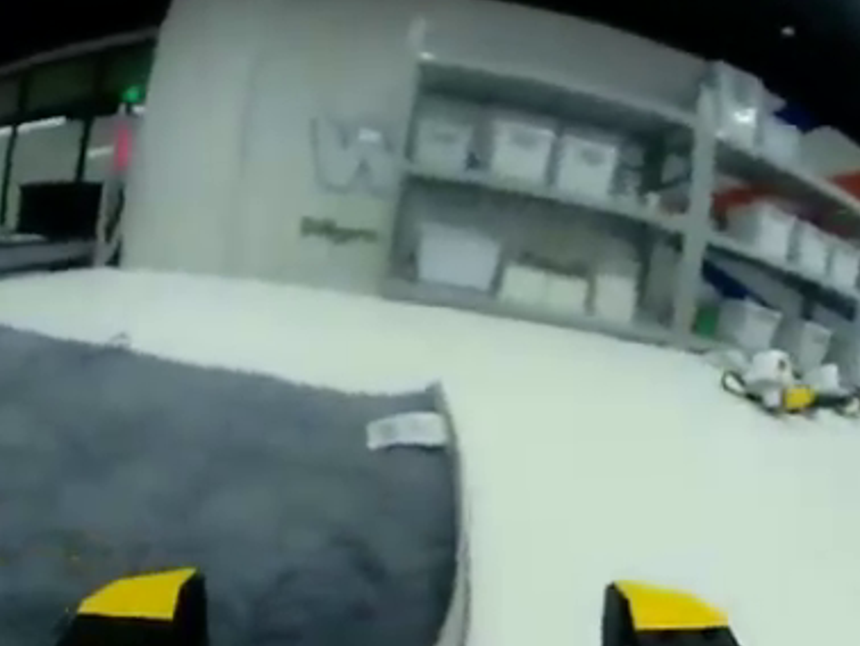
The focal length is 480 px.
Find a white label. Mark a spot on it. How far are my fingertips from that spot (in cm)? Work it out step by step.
Where the fingertips would meet: at (429, 561), depth ≈ 12.8 cm
White label: at (408, 428), depth ≈ 32.2 cm
Ahead = object depth - fingertip depth = 32.2 - 12.8 = 19.4 cm
Right of the fingertips ≈ 0.1 cm
Down from the fingertips ≈ -1.3 cm
Distance = √(ahead² + right² + down²) = √(19.4² + 0.1² + (-1.3)²) = 19.4 cm
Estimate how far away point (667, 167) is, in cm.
270.5
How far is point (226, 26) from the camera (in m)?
2.626
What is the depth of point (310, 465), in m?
0.272
